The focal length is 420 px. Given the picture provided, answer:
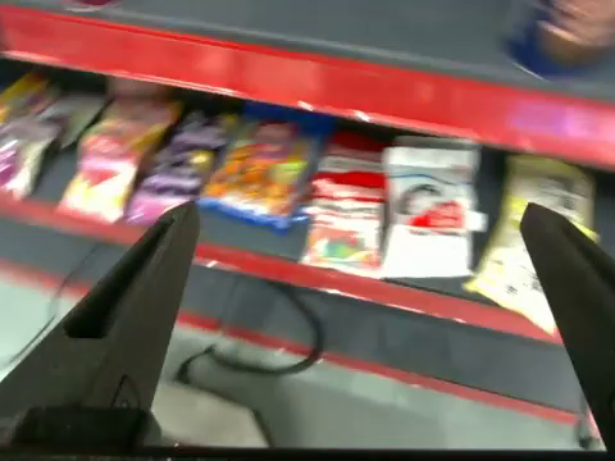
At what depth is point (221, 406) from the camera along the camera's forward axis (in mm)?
869

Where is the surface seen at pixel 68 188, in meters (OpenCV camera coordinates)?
(-0.435, -0.076, 0.794)

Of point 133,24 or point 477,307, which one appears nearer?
point 133,24

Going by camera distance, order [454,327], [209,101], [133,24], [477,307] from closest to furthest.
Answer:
[133,24] → [477,307] → [209,101] → [454,327]

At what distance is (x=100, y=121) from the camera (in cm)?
86.6

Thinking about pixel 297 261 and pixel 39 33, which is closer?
pixel 39 33

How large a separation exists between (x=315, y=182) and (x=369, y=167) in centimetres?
9.9

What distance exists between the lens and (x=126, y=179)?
2.503 feet

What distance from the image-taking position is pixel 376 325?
1.033 metres

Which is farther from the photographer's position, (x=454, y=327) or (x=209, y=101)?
(x=454, y=327)

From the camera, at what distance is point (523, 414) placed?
100.9 cm

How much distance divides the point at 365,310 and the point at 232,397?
400 millimetres

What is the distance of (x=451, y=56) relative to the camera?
0.959 feet

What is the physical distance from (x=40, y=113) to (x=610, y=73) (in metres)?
0.961

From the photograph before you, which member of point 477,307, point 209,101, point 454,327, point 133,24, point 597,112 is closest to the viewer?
point 597,112

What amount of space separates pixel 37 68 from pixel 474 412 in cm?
127.5

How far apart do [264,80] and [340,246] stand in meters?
0.391

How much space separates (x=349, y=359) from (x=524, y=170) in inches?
22.62

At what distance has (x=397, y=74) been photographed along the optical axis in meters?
0.295

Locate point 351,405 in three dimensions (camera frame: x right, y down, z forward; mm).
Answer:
(111, 435, 1047)

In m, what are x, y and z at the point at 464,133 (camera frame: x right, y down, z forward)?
(0.116, -0.071, 0.307)

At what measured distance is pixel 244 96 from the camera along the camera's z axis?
1.121 ft

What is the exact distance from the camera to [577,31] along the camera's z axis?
24.7 centimetres
